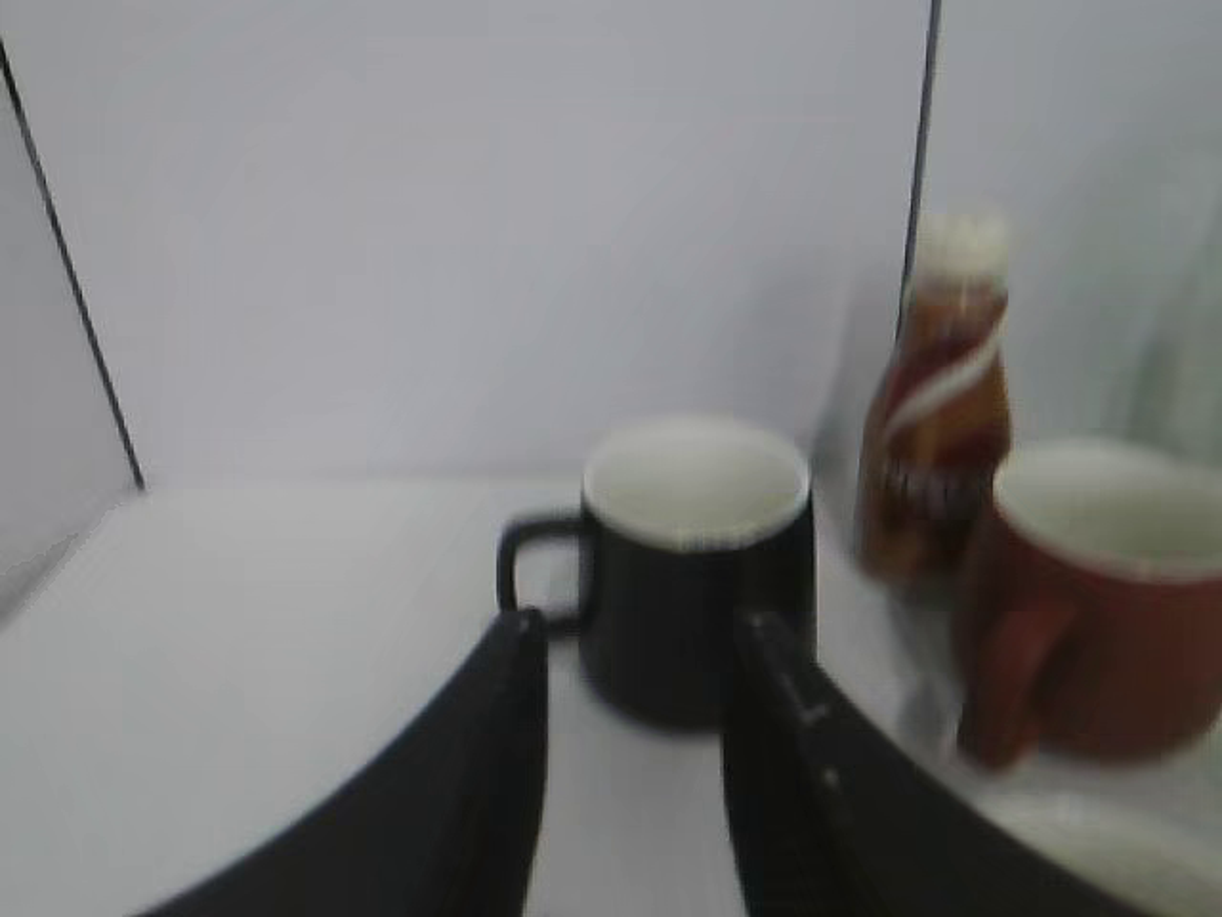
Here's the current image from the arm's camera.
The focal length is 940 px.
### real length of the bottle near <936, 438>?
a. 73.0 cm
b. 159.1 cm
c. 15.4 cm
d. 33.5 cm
c.

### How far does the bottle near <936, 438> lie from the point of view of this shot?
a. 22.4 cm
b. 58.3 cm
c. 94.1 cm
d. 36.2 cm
d.

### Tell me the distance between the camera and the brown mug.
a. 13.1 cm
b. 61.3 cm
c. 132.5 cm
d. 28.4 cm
d.

